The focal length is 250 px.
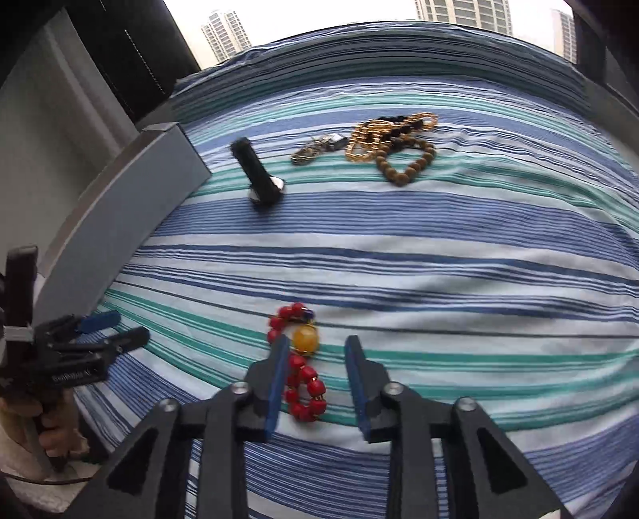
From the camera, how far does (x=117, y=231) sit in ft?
0.79

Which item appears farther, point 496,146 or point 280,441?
point 496,146

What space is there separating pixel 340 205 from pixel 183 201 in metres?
0.23

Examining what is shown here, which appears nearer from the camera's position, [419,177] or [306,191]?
[419,177]

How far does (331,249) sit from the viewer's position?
18.2cm

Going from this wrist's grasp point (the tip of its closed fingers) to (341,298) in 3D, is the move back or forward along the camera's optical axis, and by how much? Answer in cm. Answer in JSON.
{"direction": "forward", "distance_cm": 3.2}

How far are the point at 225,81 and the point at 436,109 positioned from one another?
539 millimetres

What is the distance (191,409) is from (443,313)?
14.0cm

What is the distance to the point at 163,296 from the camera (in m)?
0.21

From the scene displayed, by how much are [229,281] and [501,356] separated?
0.21 m

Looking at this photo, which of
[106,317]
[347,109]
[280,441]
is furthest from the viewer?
[347,109]

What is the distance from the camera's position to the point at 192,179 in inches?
11.38

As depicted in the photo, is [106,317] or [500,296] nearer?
[500,296]

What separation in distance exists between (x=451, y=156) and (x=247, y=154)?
7.97 inches

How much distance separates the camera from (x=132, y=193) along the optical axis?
236 mm

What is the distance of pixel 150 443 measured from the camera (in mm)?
47

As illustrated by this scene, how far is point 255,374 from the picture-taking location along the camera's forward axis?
8.5cm

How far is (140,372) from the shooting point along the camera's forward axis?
6.89 inches

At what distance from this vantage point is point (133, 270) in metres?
0.26

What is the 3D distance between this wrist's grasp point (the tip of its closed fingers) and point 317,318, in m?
0.03

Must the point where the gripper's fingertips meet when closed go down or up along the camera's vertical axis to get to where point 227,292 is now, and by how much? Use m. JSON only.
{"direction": "up", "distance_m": 0.023}

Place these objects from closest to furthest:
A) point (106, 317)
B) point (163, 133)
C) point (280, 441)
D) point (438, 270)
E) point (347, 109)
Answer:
point (280, 441)
point (438, 270)
point (106, 317)
point (163, 133)
point (347, 109)

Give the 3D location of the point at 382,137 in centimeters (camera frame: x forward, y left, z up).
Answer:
(23.1, -7.3, 15.2)

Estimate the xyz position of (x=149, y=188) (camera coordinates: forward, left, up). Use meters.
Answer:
(0.250, 0.217, 0.113)

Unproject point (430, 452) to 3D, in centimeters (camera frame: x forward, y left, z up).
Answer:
(4.6, -3.0, -4.6)

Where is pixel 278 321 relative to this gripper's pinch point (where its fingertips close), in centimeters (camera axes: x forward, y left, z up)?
(3.1, 2.7, 0.6)

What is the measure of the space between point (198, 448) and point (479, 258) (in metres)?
0.24
